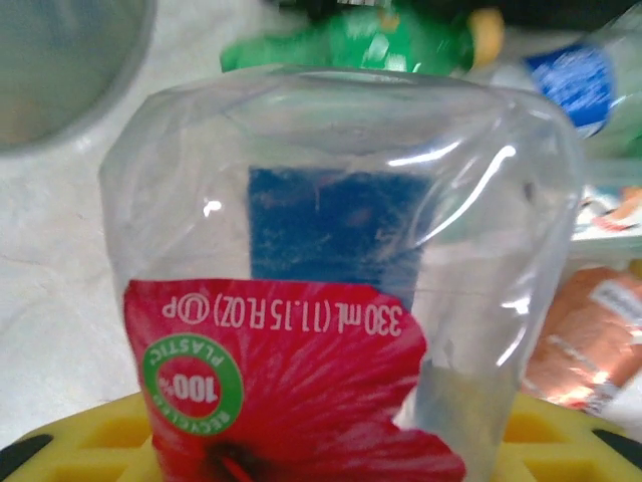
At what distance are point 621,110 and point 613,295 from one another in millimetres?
108

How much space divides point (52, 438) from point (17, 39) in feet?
0.559

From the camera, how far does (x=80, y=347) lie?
25.8cm

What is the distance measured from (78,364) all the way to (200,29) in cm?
23.4

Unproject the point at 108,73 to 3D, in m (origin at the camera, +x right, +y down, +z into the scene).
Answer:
(-0.121, -0.099, 0.229)

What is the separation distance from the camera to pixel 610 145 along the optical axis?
25.4cm

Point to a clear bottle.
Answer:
(341, 231)

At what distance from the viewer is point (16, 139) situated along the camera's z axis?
228 mm

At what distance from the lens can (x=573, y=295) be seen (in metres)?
0.235

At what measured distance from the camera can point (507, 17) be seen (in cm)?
24.5

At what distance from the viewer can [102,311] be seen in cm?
25.8

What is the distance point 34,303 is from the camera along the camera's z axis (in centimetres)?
25.6

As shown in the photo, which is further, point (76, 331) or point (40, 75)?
point (76, 331)

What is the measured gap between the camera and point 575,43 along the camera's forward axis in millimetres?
224

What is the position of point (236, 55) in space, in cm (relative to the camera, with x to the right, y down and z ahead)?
(-4.2, -10.0, 20.9)

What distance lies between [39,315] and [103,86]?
153mm

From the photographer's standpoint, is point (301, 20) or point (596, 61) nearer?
point (596, 61)
